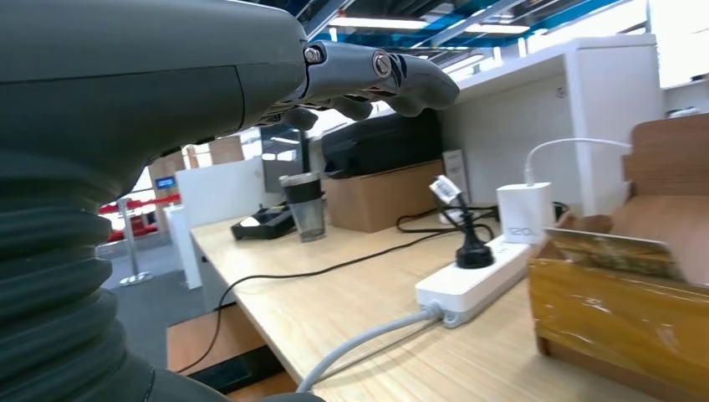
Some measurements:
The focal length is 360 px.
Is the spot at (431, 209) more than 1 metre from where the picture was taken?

nope

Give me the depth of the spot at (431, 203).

It's roughly 84.6 centimetres from the lens.

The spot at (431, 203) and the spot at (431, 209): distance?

They're about 1.6 centimetres apart.

